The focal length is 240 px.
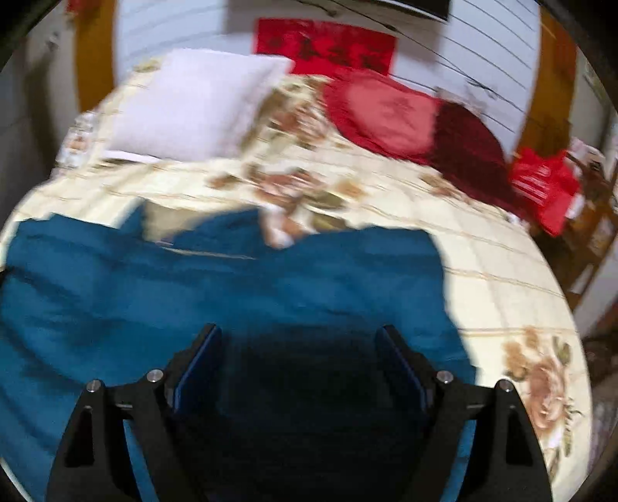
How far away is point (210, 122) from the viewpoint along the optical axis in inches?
16.63

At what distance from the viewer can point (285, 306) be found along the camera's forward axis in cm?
17.8

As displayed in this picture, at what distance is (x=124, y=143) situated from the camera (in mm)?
410

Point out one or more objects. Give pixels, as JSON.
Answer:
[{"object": "red bag", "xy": [545, 189]}, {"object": "red banner", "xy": [325, 44]}, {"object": "garment", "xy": [232, 290]}]

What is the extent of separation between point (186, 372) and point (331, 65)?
886 millimetres

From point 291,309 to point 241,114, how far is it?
1.578 ft

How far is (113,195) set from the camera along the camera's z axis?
32.4 cm

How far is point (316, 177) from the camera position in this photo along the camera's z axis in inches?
15.62

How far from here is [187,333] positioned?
0.152m

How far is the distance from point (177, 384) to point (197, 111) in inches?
21.26

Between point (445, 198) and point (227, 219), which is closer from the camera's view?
point (227, 219)

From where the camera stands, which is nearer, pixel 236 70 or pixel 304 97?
pixel 236 70

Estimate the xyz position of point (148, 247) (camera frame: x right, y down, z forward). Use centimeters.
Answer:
(-15.4, -1.7, 20.7)

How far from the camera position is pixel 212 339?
0.104 m

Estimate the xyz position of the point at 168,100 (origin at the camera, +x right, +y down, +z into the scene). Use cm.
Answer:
(-30.3, -38.3, 39.2)

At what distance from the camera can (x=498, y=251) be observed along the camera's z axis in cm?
32.0

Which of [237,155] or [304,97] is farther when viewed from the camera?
[304,97]

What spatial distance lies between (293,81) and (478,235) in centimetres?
68.0
